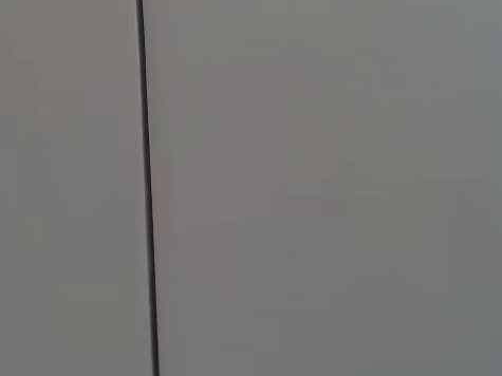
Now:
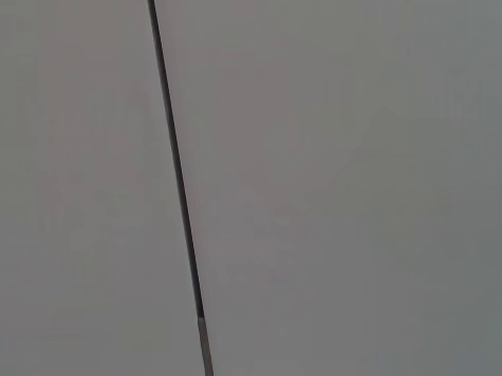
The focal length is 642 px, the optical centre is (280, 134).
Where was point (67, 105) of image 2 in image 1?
[48, 256]
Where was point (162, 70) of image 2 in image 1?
[149, 226]
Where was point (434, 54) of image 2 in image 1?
[423, 233]
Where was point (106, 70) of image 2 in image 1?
[93, 223]
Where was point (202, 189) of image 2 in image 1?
[175, 357]
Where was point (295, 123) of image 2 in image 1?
[278, 293]
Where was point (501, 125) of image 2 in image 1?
[489, 314]
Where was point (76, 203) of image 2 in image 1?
[43, 362]
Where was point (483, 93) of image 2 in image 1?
[471, 278]
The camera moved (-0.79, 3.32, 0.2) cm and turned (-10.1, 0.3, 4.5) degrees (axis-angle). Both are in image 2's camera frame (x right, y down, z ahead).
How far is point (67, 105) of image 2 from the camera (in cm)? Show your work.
Same point in image 1: (48, 256)
Lens distortion: small
Corrected for the turn = (48, 256) rotated by (10.1, -0.3, -4.5) degrees = (55, 159)
Disparity in y = 159 − 105 = 54 px
Pixels from centre = 159 − 134 = 25 px
Depth = (focal length × move down − pixels from centre × move ahead) ÷ disparity = (642 × 3.32 − 25 × 0.2) ÷ 54 = (2131.44 − 5) ÷ 54 = 2126.44 ÷ 54 = 39.4 cm
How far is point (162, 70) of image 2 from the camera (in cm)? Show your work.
Same point in image 1: (149, 226)
Lens distortion: small
Corrected for the turn = (149, 226) rotated by (10.1, -0.3, -4.5) degrees = (150, 122)
Disparity in y = 122 − 70 = 52 px
Pixels from centre = 122 − 134 = -12 px
Depth = (focal length × move down − pixels from centre × move ahead) ÷ disparity = (642 × 3.32 − (-12) × 0.2) ÷ 52 = (2131.44 − (-2.4)) ÷ 52 = 2133.84 ÷ 52 = 41.0 cm
